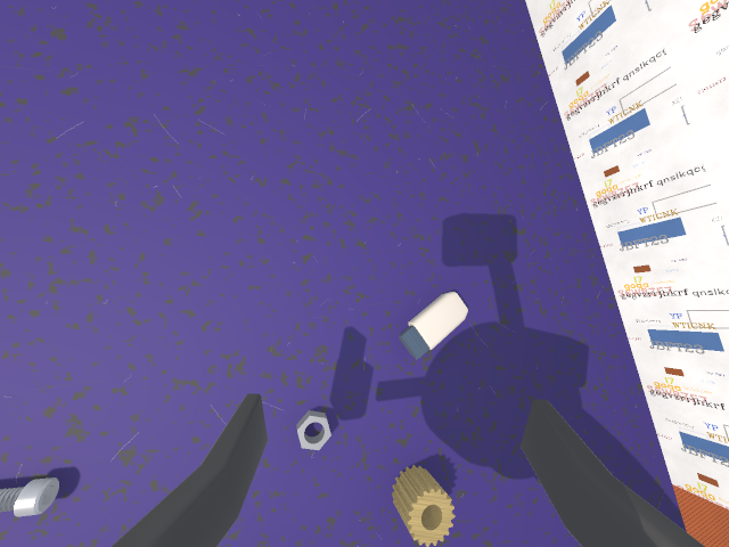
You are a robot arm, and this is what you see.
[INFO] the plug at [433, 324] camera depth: 0.17 meters
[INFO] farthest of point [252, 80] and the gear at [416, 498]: point [252, 80]
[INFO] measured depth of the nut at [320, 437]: 0.15 meters
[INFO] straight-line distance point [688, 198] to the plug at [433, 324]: 0.43 meters
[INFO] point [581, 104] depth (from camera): 0.44 meters
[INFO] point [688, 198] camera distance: 0.35 meters
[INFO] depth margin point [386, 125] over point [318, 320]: 0.03 meters
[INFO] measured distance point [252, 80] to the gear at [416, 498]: 0.26 meters
